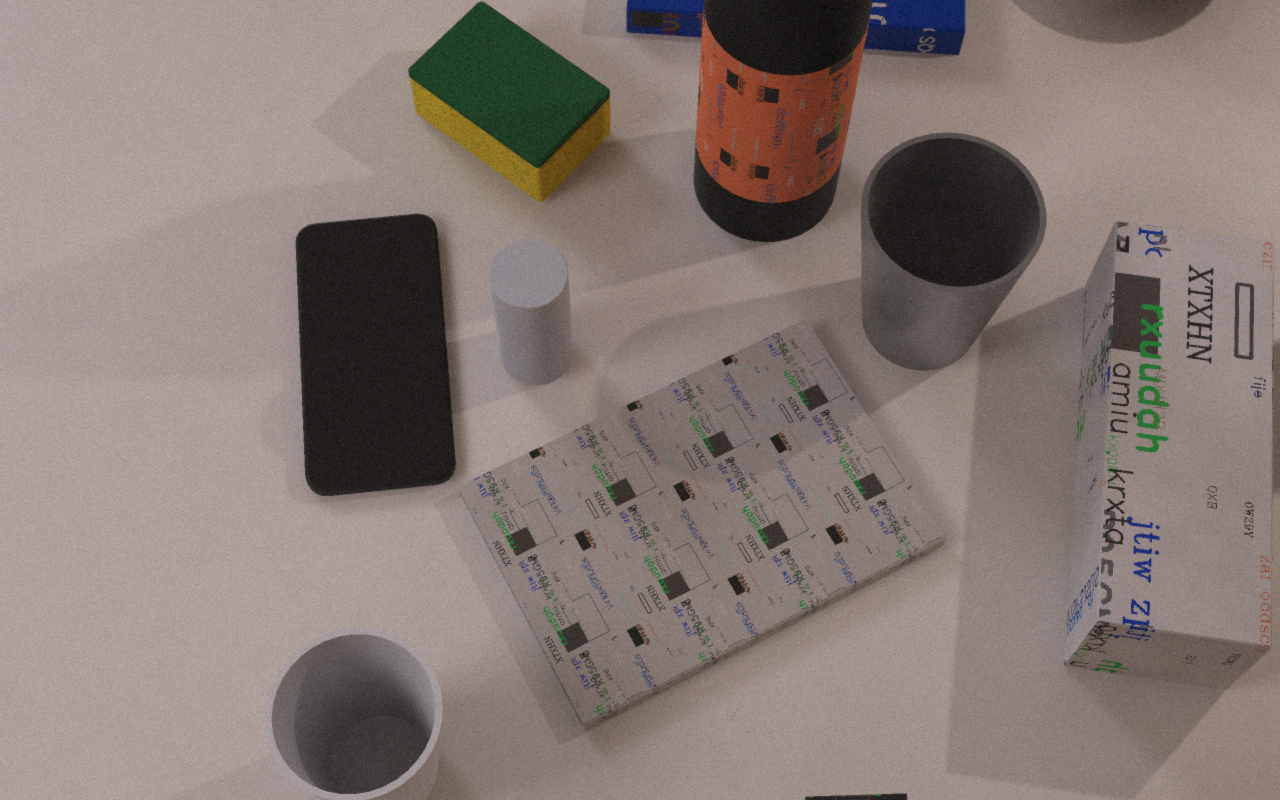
[request] How long would the book at (x=698, y=521) be if I held it up to a ruler?
[reply] About 195 millimeters
[request] Give your best guess for how wide the cylinder is.
[reply] About 36 millimeters
[request] the cup at (x=946, y=239) broader than 40 millimeters
Reply YES or NO.
[reply] YES
[request] Tell me how far into the scene the book at (x=698, y=521) sits, measured from the camera.
[reply] About 877 millimeters
